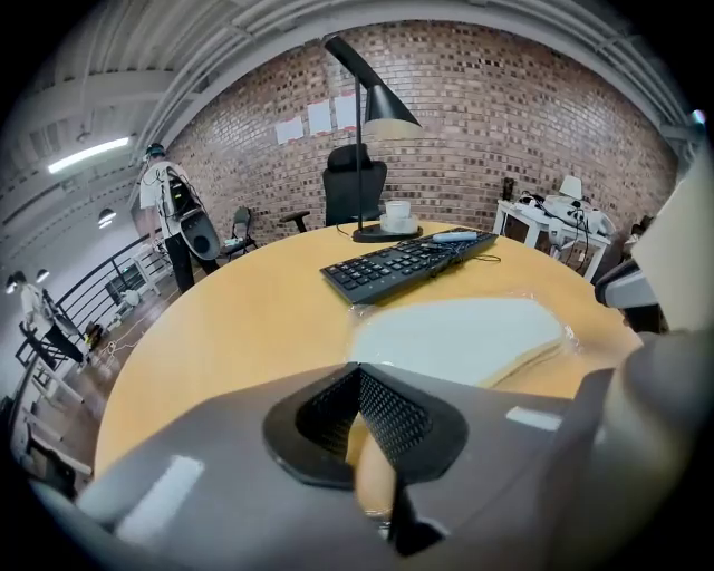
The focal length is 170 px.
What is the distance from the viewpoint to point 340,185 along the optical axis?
1.155 meters

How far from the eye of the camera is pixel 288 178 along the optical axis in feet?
5.078

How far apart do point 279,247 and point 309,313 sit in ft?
1.181

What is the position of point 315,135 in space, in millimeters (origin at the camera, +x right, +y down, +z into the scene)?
(-367, -1365, 1236)

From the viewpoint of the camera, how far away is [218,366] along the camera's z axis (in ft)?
0.556

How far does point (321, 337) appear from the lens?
202mm

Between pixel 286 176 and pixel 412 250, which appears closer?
pixel 412 250

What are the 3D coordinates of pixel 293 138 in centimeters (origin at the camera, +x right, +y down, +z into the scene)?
(-59.3, -140.6, 128.5)

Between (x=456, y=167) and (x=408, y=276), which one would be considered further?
(x=456, y=167)

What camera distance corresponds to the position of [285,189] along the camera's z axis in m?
1.621

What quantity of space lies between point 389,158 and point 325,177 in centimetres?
57.6

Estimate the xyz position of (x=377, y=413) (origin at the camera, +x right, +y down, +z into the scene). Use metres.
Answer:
(0.012, 0.072, 0.078)

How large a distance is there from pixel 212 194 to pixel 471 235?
311.2 cm

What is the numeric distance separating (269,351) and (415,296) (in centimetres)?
21.8

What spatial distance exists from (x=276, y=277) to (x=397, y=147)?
4.821 feet

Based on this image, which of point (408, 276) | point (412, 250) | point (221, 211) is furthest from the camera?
point (221, 211)

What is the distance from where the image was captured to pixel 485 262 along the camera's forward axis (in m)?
0.312

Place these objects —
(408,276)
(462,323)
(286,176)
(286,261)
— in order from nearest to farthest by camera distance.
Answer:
(462,323), (408,276), (286,261), (286,176)

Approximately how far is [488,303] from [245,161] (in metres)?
2.453

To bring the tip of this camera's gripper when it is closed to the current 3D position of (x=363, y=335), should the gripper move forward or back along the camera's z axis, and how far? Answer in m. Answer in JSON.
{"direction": "forward", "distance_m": 0.062}

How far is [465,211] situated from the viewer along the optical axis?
1.276 meters

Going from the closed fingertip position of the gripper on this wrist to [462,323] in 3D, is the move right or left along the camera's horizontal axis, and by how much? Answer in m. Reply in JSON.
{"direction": "right", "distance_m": 0.107}

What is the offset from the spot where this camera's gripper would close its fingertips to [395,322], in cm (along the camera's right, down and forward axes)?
(3.6, -1.0, 6.8)

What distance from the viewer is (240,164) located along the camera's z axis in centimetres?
155.1

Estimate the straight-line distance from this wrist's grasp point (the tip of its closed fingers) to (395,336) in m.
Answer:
0.064

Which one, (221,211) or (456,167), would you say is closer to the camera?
(456,167)

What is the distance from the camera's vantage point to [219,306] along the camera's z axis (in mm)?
278
